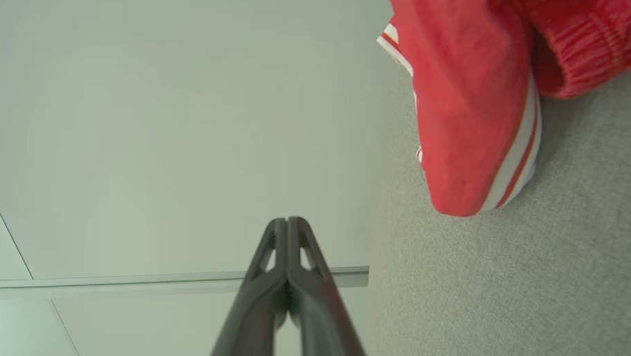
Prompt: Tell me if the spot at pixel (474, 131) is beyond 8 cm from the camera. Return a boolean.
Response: True

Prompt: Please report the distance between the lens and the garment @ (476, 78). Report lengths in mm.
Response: Depth: 134 mm.

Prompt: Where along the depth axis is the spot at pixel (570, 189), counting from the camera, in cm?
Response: Looks like 15.4 cm.

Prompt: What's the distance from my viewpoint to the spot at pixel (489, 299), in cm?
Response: That's 20.2 cm.

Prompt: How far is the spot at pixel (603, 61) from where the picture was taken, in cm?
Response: It's 11.7 cm away.

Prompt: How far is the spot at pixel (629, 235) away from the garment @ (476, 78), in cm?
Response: Looks like 8.1 cm.

